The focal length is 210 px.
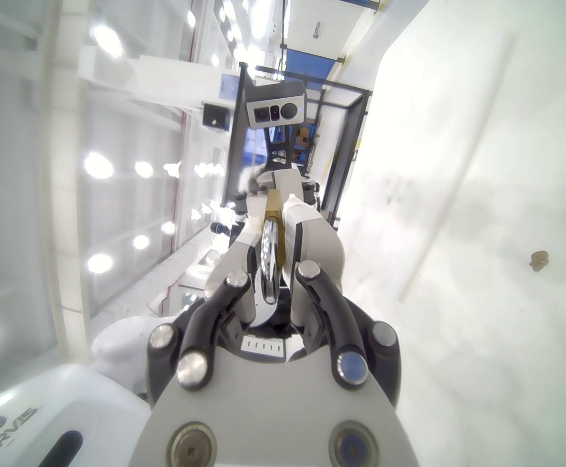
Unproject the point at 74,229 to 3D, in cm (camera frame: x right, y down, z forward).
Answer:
(-254.6, 8.4, 248.7)

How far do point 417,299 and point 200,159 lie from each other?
18.524 feet

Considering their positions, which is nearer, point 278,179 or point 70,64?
point 278,179

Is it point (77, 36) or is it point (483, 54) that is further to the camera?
point (77, 36)

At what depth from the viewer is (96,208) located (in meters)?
3.00

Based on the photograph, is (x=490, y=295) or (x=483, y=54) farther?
(x=483, y=54)

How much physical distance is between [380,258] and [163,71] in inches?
155.89

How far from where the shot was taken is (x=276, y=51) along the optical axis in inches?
159.56

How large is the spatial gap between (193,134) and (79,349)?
14.276ft

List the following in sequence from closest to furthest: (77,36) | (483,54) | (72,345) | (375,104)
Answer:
(483,54)
(375,104)
(77,36)
(72,345)

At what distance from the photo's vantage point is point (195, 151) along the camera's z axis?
4924mm

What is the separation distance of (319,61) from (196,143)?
3.07 meters

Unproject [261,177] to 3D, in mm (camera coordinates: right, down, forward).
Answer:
(-23, -53, 251)

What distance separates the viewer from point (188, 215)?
5342mm

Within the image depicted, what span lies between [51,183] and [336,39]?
4.29 meters

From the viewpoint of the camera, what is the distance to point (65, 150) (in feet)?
7.42

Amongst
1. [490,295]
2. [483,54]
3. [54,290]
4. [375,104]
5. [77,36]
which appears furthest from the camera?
[54,290]

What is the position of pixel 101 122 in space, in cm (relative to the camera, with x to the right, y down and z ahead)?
(-246.9, -137.9, 278.5)

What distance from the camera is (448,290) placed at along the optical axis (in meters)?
0.20

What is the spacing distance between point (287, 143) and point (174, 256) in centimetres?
553.1

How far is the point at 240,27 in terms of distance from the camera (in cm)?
413.0

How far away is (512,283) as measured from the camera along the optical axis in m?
0.14

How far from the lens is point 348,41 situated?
3.05 m
